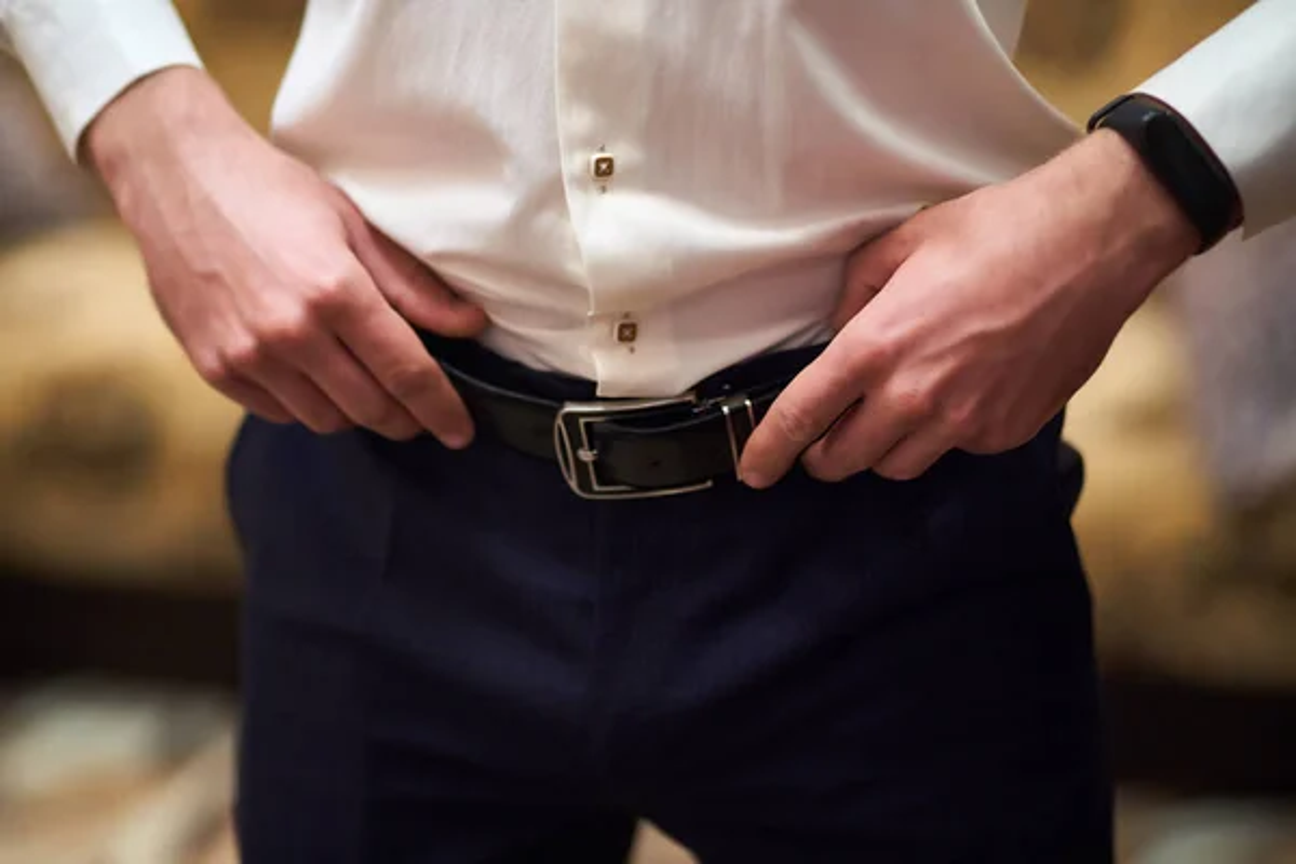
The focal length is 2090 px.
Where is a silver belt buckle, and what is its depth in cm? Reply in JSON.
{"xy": [588, 454], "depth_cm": 80.0}
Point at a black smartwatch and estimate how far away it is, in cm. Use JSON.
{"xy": [1176, 163], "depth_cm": 73.5}
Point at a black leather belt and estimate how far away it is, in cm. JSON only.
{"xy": [631, 428], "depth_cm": 79.5}
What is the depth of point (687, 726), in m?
0.814
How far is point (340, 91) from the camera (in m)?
0.823
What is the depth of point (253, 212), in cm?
80.6
